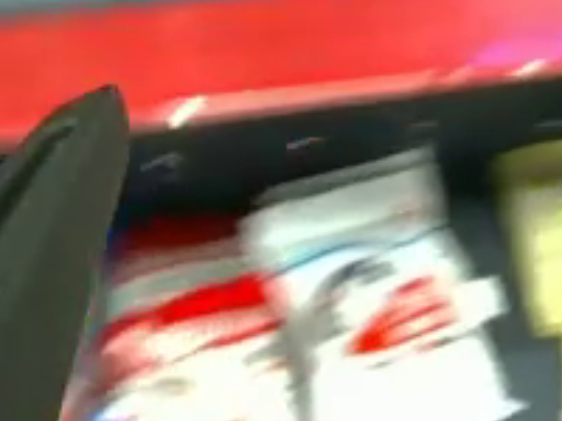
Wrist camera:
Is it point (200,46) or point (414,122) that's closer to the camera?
point (200,46)
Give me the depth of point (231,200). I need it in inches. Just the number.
31.7
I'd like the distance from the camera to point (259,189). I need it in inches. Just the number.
31.9
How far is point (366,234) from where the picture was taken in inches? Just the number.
27.8
